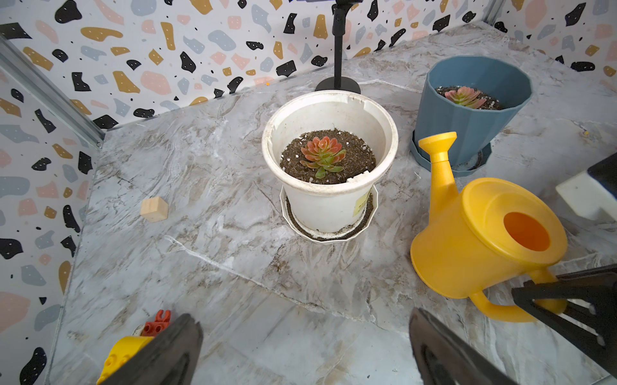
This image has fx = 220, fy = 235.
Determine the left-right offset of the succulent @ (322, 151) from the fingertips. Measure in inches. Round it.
1 in right.
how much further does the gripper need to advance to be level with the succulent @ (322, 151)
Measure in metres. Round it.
0.23 m.
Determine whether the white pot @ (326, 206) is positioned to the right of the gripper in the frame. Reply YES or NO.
YES.
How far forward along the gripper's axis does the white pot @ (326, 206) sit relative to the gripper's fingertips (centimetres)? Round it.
18 cm.
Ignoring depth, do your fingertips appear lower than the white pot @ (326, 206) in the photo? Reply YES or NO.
YES.
